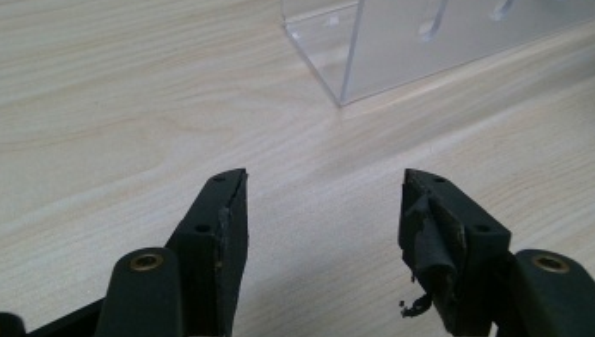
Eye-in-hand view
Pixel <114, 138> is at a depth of 6.5 inches.
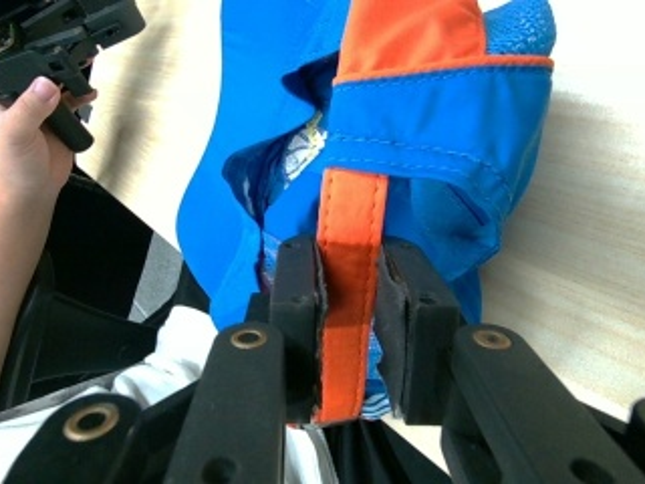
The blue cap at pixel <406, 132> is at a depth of 3.7 inches.
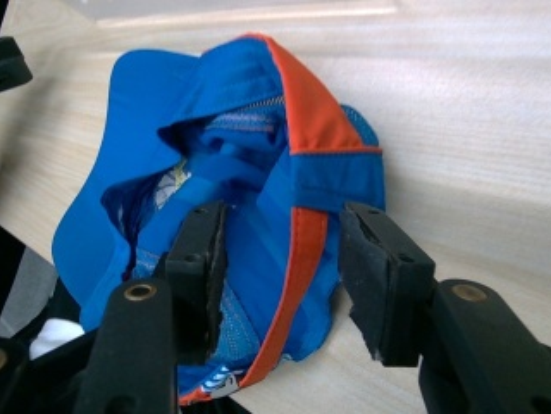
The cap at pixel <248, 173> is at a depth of 7.4 inches.
